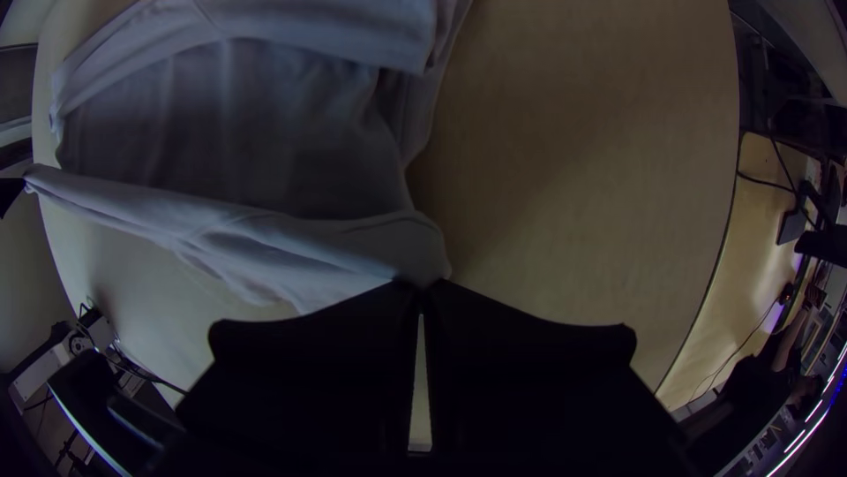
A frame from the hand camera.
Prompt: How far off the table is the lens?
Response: 19.3cm.

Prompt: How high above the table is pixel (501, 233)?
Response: 0.0cm.

